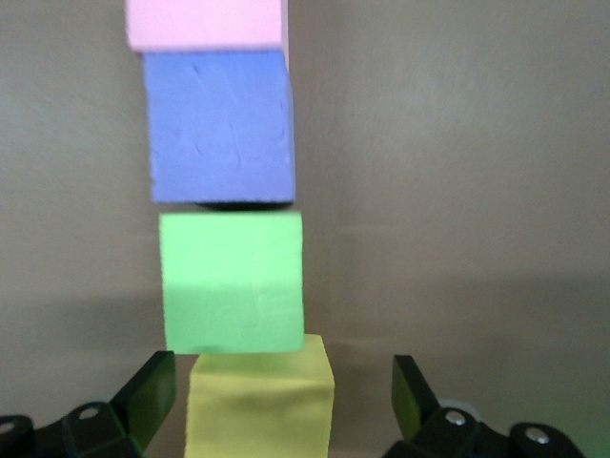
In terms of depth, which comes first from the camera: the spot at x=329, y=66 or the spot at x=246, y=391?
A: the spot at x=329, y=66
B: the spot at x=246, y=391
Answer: B
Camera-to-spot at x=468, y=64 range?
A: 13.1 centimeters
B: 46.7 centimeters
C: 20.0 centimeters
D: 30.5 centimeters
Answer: C
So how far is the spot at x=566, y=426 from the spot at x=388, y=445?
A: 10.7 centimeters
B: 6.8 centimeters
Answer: A
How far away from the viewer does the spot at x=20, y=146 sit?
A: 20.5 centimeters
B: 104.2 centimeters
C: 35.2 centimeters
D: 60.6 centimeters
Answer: A
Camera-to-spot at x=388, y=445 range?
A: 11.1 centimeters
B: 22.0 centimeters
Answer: B
